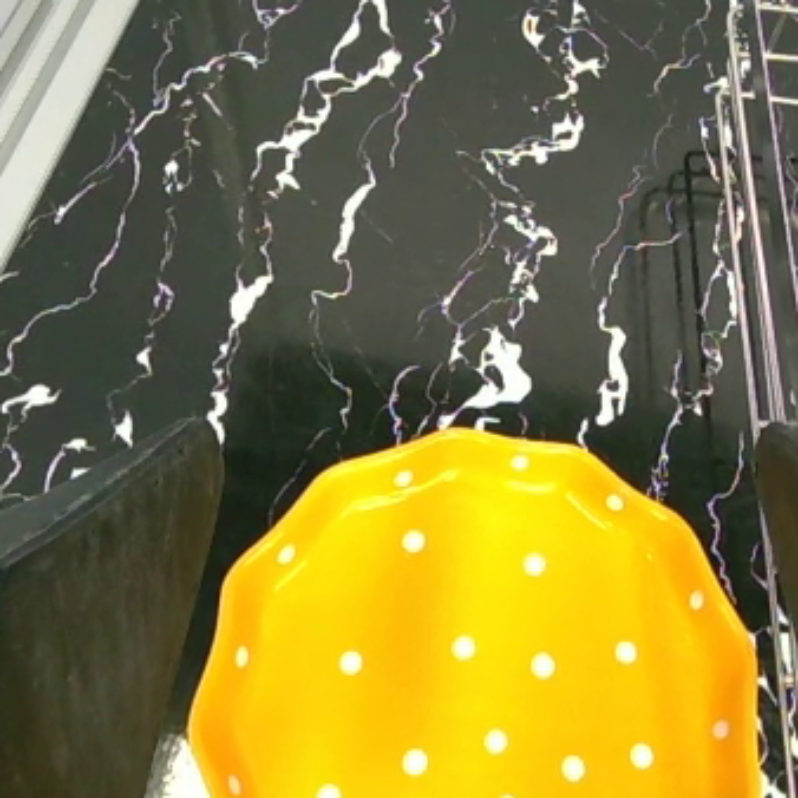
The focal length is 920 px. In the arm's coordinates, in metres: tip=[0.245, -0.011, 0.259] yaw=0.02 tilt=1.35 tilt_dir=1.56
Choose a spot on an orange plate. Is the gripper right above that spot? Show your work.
Orange plate: at (480, 676)
Spot straight below the gripper: (422, 649)
Gap right in the image ≈ 0.022 m
Gap up in the image ≈ -0.008 m
Image right, in the arm's axes = (cos(yaw), sin(yaw)) = (cos(0.02), sin(0.02)) = (1.000, 0.020)
Image up, in the arm's axes = (-sin(yaw), cos(yaw)) = (-0.020, 1.000)
Move = gap right · image right + gap up · image up = 0.022 · (1.000, 0.020) + (-0.008) · (-0.020, 1.000) = (0.022, -0.008) m
New position = tip + move = (0.245, -0.011) + (0.022, -0.008) = (0.267, -0.019) m
Distance to move = √(0.022² + (-0.008)²) = 0.023 m
Lined up (within 0.02 m)? 0.023 ≥ 0.02, so no
